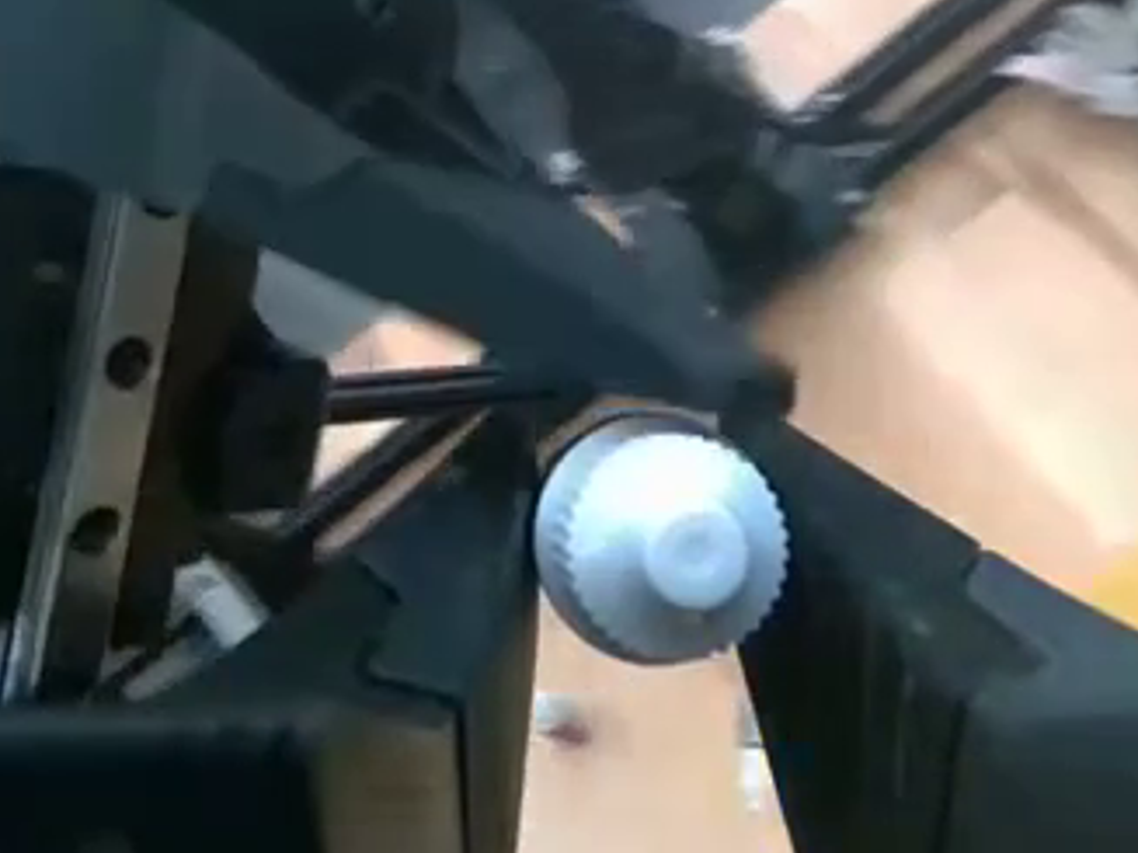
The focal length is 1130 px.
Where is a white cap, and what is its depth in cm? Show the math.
Position in the image: (662, 544)
Edges: (537, 539), (784, 539)
Size in the image = 784 − 537 = 247 px
Actual size ≈ 1.8 cm
Depth = focal length × actual size ÷ size in the image = 1130 × 1.8 ÷ 247 = 8.2 cm
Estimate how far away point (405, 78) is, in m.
0.127
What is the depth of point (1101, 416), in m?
0.522
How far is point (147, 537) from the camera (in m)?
0.139
